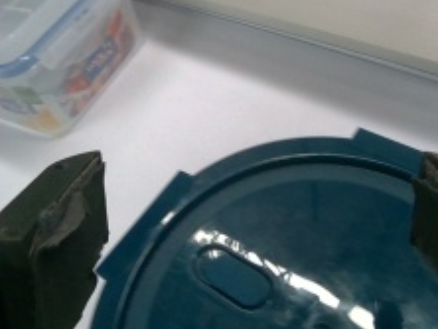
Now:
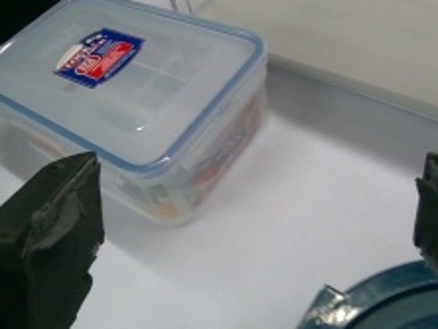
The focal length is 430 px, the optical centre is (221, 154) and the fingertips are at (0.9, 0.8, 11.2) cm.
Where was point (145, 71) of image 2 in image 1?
out of view
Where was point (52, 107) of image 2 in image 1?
out of view
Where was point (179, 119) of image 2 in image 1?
[39, 27]
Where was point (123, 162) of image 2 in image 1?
out of view
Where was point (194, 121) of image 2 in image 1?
[52, 26]
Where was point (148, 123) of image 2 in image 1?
[11, 33]
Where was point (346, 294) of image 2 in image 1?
[197, 176]
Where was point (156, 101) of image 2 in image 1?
[20, 16]
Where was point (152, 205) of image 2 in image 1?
[31, 116]
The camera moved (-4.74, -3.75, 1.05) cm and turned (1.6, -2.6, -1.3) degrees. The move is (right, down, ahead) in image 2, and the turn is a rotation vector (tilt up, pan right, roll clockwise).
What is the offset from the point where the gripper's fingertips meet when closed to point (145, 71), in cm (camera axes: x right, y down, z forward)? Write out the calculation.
Match in image 1: out of view, so can't triangulate
Depth by eye ~ 26.2 cm
Right of the camera = (x - centre x) * depth / focal length = (145 - 221) * 26.2 / 430 = -4.6 cm
Down from the camera = (y - centre y) * depth / focal length = (71 - 154) * 26.2 / 430 = -5.1 cm
From the fingertips = (right, down, depth) - fingertips = (-4.6, -5.1, 26.2) - (0.9, 0.8, 11.2) = (-5.5, -5.9, 15.0) cm
Between the fingers? no
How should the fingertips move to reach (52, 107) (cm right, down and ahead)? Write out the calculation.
Match in image 1: out of view, so can't triangulate
Depth by eye ~ 25.9 cm
Right of the camera = (x - centre x) * depth / focal length = (52 - 221) * 25.9 / 430 = -10.2 cm
Down from the camera = (y - centre y) * depth / focal length = (107 - 154) * 25.9 / 430 = -2.8 cm
From the fingertips = (right, down, depth) - fingertips = (-10.2, -2.8, 25.9) - (0.9, 0.8, 11.2) = (-11.1, -3.6, 14.7) cm
Between the fingers? no
